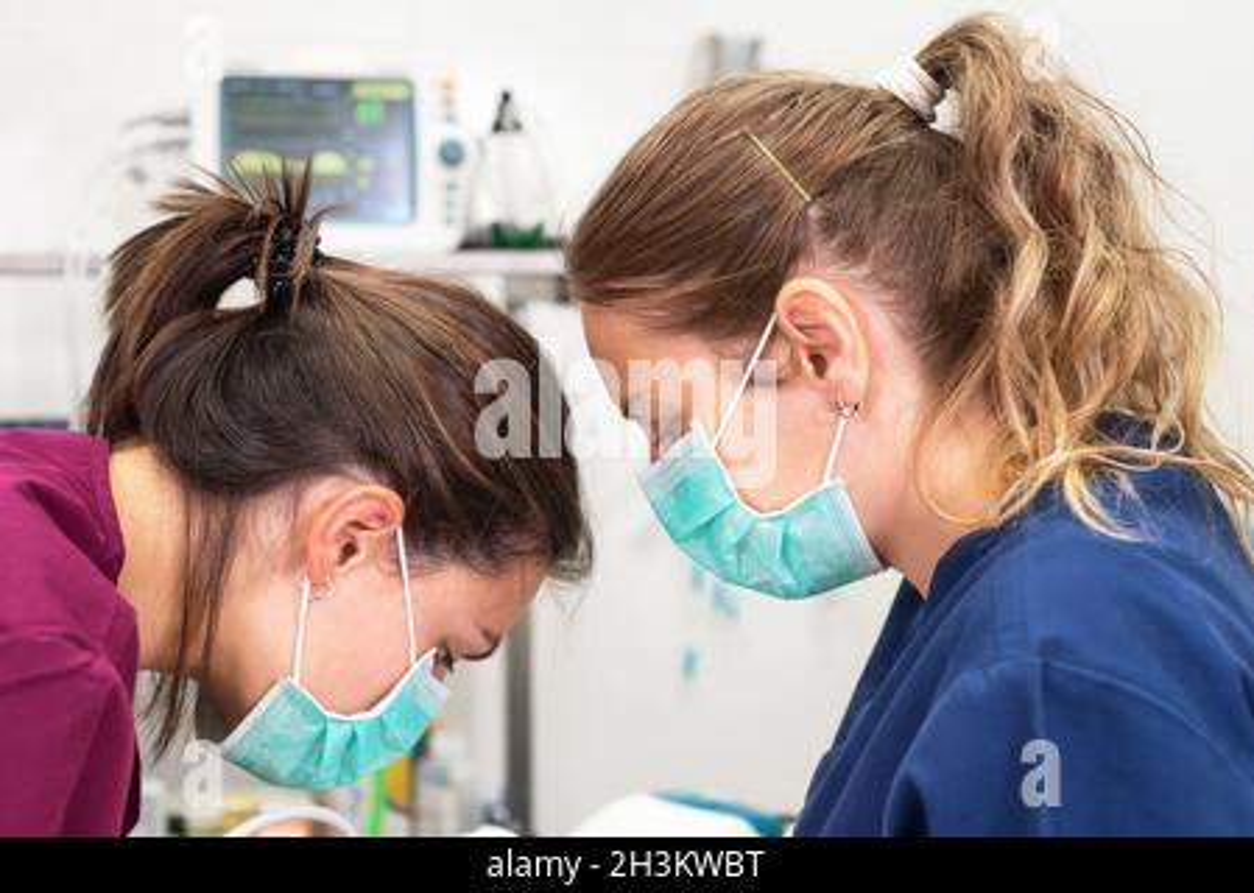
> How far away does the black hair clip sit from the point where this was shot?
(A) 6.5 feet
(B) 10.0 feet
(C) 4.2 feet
C
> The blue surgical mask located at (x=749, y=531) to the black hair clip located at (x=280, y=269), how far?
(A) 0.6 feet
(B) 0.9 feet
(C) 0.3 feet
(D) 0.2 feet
B
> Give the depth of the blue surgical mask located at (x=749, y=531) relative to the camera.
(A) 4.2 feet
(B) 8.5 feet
A
